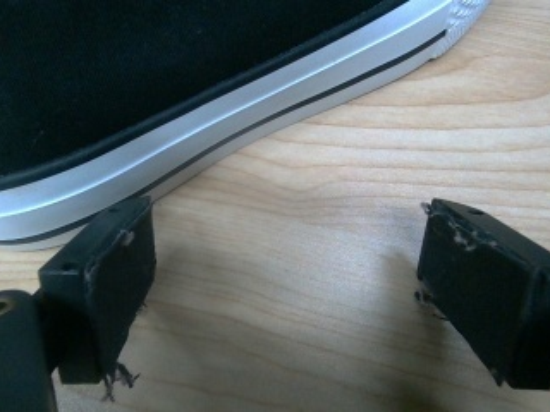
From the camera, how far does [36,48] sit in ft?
0.213

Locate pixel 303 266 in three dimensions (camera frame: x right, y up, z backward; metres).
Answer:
(0.008, -0.017, -0.107)

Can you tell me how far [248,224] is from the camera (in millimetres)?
113

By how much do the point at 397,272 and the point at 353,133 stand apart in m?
0.050

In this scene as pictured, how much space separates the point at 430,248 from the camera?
0.088 meters

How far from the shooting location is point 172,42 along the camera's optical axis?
0.081 meters

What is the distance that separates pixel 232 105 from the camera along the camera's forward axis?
0.333ft

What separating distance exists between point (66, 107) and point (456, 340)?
110 mm

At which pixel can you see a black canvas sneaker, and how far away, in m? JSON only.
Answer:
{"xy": [143, 102], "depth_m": 0.087}

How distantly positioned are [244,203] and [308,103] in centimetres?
3.9

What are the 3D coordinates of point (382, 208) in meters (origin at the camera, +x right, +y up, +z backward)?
(0.033, -0.001, -0.117)

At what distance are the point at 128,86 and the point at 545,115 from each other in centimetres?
14.1

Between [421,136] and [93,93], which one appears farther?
[421,136]

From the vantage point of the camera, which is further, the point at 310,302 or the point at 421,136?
the point at 421,136

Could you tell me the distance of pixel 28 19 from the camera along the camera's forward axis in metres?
0.061

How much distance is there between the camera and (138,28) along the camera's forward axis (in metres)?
0.074

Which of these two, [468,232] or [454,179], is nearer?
[468,232]

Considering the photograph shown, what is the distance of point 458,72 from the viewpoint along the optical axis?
0.147m
